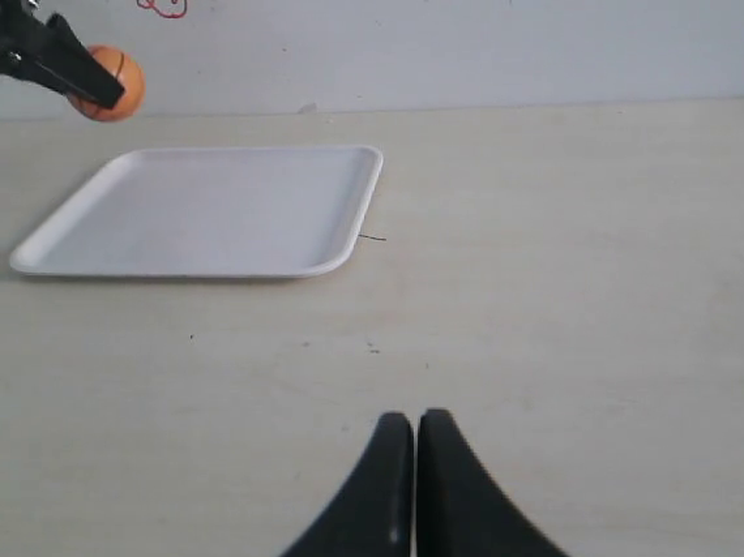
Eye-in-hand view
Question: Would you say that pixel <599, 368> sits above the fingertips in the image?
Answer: yes

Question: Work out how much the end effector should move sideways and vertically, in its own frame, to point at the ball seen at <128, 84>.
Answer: 0.194 m to the left; 0.047 m up

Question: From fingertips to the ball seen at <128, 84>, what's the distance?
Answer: ~0.421 m

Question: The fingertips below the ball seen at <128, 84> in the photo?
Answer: yes

